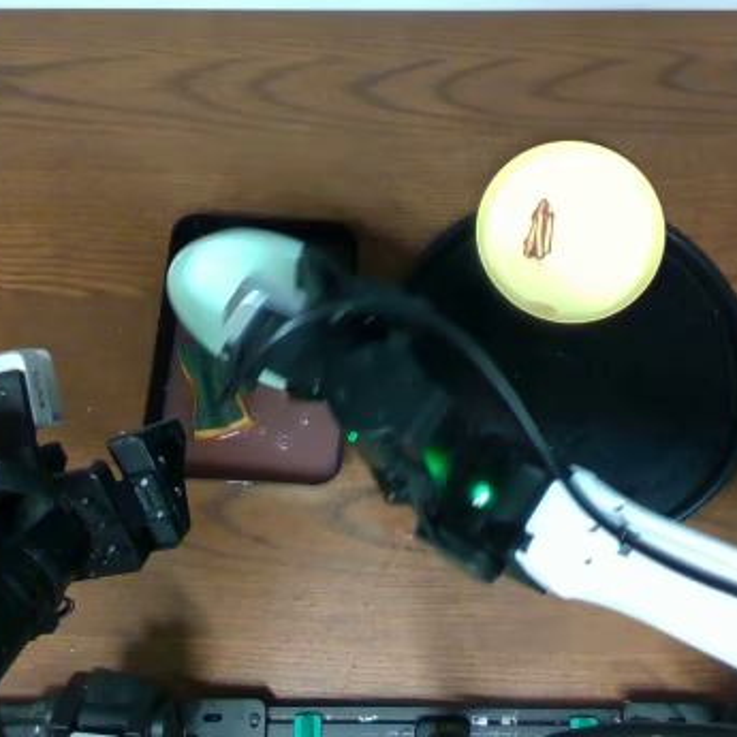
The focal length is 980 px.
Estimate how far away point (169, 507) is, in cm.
52.5
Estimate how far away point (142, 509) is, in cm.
52.4
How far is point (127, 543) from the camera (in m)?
0.510
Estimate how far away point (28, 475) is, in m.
0.514
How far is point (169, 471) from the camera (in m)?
0.568
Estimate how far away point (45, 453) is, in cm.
60.0
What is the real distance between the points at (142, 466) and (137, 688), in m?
0.265
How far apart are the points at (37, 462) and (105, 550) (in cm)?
6.0
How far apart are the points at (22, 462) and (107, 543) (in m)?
0.067
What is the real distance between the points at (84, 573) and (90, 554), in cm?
1.5
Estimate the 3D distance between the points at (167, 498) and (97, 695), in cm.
25.6
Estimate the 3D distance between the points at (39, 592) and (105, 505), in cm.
5.4
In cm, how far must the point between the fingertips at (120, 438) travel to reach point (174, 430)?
4.9
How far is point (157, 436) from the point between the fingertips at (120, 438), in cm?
7.6
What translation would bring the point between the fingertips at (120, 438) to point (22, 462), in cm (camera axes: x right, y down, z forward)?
-3.3, 0.6, -7.8
